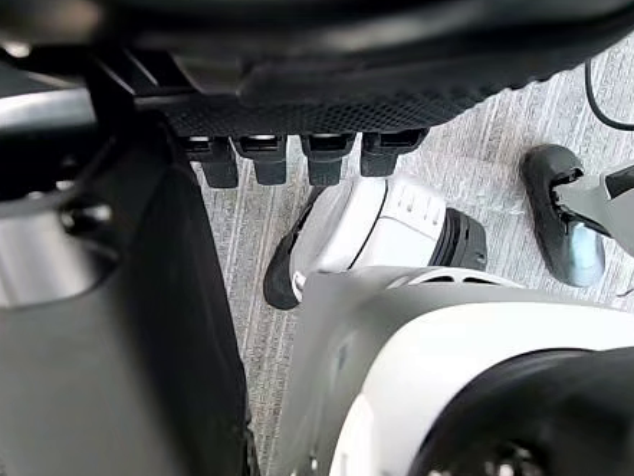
Q: If you measured straight from the surface at (531, 455) to the surface at (465, 324) with a ruler, what would you get (centimetres)?
A: 4.4
Q: Find the depth of the surface at (449, 319). Answer in centimetres.
A: 12.0
Q: what is distance of the surface at (102, 396) to the camera
Answer in centimetres.
A: 5.2
Q: If I drew a straight line from the surface at (242, 5) to the surface at (102, 396), how long would it be (centimetres)?
A: 4.7
Q: I want to know how far the surface at (531, 455) is from the camera. Answer in centimetres.
A: 7.9
Q: Which one is more distant from the lens: the surface at (262, 292) or the surface at (55, 327)?
A: surface at (262, 292)
Q: How far off is the surface at (465, 324) from whoever took this picture (centimetres)?
A: 12.0
